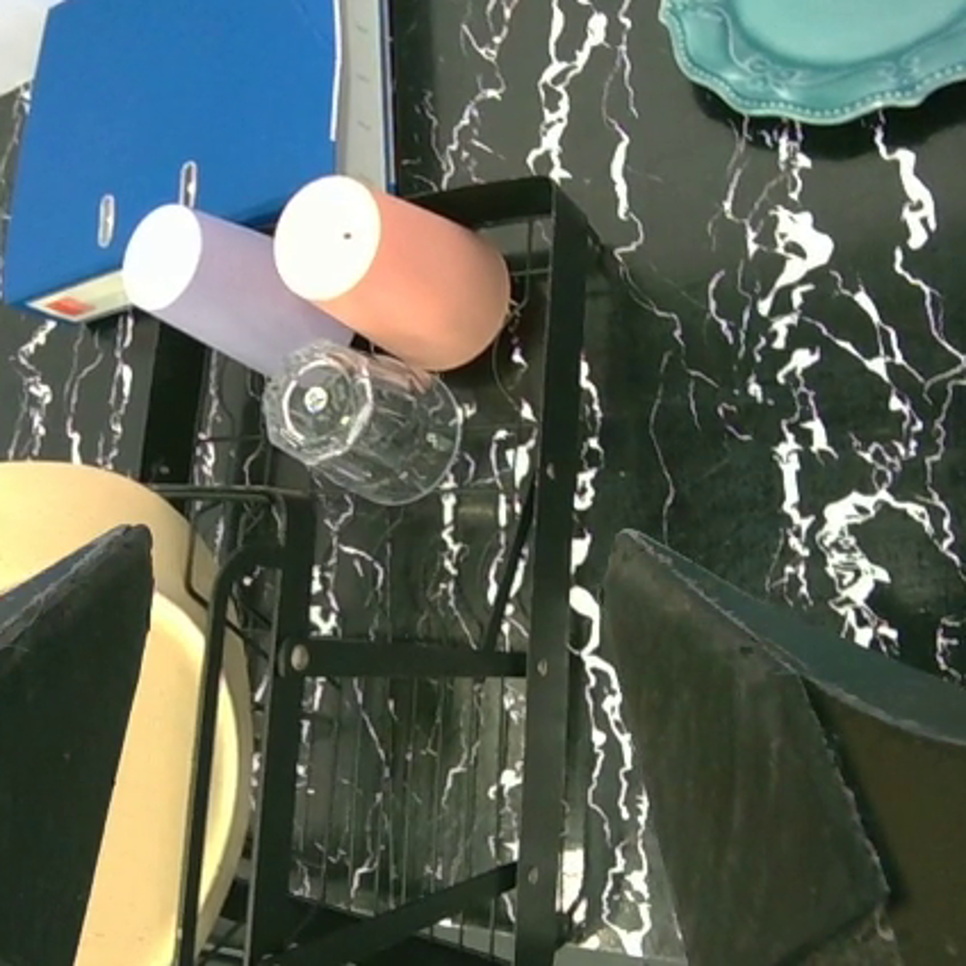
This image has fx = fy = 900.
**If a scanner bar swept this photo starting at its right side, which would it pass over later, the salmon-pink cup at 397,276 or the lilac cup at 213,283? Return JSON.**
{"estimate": "the lilac cup"}

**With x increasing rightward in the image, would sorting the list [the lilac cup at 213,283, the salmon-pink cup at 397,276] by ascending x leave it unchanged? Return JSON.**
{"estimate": "yes"}

